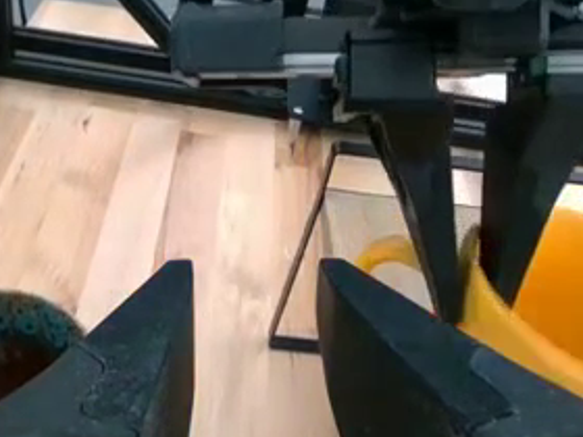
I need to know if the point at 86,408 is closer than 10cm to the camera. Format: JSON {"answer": true}
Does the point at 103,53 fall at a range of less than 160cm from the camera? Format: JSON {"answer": true}
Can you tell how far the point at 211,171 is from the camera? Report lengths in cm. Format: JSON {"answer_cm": 60.6}
